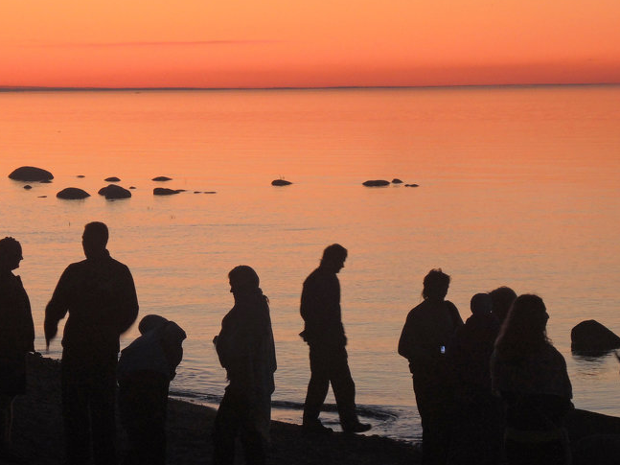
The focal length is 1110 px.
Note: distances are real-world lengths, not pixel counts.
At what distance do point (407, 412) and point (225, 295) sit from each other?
1650 cm

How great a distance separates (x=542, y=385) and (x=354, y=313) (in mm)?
25254

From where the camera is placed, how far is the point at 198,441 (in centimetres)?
1210

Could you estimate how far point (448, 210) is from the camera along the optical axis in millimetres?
64759

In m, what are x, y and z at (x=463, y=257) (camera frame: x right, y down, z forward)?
(6.37, 1.05, 46.76)

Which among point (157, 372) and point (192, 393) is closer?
point (157, 372)

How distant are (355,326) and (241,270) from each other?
2147cm

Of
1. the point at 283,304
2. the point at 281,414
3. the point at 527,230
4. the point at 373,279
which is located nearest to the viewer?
the point at 281,414

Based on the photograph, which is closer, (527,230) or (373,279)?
(373,279)

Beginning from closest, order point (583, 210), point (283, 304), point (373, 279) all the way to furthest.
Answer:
point (283, 304), point (373, 279), point (583, 210)

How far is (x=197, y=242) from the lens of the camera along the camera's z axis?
49.7m

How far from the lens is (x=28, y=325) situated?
9.46m

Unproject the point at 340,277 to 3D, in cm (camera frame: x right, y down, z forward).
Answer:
(108, 160, 3950)

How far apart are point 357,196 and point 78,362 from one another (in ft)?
213

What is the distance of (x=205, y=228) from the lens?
55.2 metres

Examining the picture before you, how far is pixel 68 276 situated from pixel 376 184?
2824 inches

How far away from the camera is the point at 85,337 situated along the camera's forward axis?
9.13 m

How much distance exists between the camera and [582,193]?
7487 cm

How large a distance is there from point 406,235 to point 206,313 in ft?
77.5

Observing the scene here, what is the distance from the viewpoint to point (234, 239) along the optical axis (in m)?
50.9

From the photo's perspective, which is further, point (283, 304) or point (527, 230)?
point (527, 230)

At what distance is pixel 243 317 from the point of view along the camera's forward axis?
8.76m

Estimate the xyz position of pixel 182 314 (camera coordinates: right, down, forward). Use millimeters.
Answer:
(-3631, 2352, 31357)
